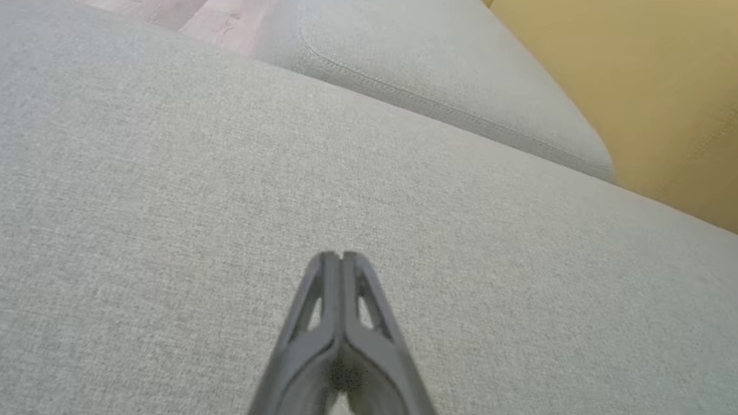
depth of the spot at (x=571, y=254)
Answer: approximately 36.5 cm
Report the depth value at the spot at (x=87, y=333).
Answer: approximately 17.9 cm
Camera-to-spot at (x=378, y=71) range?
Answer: approximately 65.9 cm
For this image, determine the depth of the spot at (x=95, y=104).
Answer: approximately 29.1 cm
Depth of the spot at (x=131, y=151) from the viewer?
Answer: approximately 26.8 cm
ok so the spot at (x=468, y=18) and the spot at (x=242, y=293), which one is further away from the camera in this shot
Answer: the spot at (x=468, y=18)
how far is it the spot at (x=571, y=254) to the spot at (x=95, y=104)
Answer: approximately 34.1 cm
